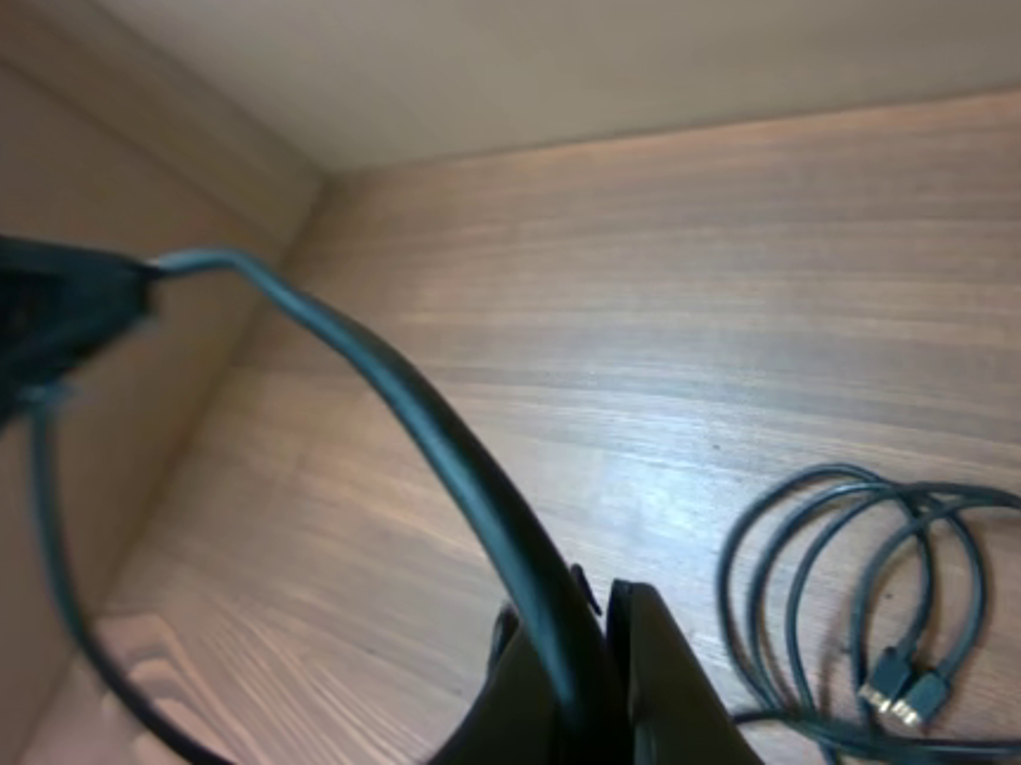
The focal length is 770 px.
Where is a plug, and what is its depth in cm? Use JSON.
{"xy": [915, 709], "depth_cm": 35.5}
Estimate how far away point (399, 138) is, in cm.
86.8
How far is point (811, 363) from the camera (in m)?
0.477
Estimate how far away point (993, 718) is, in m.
0.340
